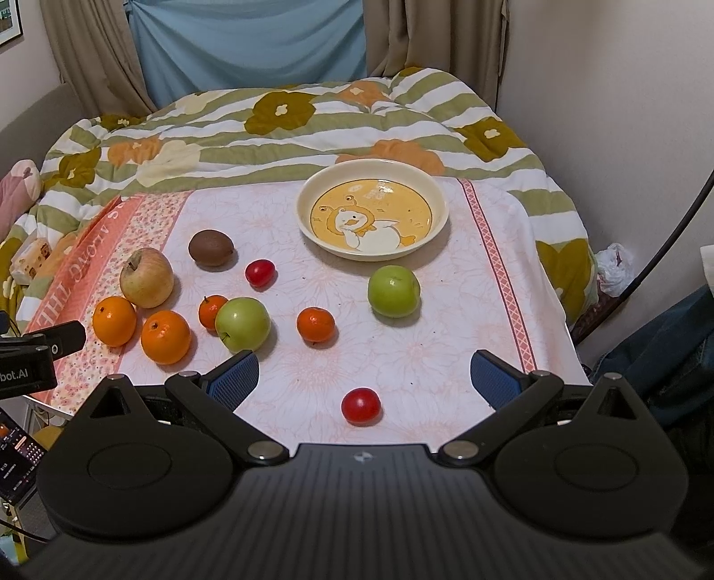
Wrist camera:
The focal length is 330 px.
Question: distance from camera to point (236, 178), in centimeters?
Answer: 84.2 cm.

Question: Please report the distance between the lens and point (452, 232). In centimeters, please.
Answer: It's roughly 42.7 cm from the lens.

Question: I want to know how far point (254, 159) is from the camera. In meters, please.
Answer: It's roughly 0.879 m from the lens.

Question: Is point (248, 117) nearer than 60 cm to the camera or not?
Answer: No.

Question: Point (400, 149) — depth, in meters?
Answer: Around 0.867 m.

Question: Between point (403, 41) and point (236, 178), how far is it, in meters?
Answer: Close to 0.862 m.

